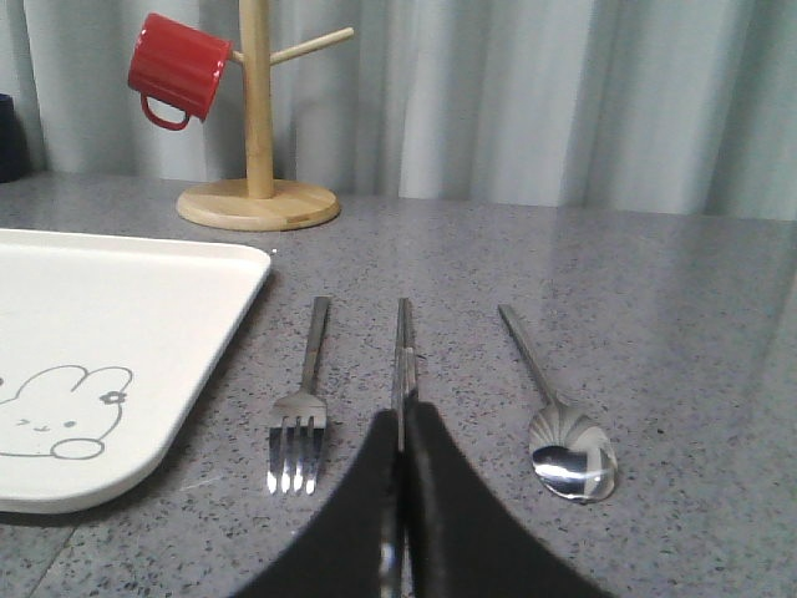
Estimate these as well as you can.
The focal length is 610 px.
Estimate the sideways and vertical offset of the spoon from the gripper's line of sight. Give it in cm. 7.1 cm right / 8.8 cm down.
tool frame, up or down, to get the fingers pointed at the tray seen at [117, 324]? Down.
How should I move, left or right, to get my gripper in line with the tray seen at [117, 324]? Left.
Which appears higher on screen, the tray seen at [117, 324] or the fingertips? The tray seen at [117, 324].
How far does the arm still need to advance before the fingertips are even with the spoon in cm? 11.8 cm.
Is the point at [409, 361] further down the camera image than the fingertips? No.
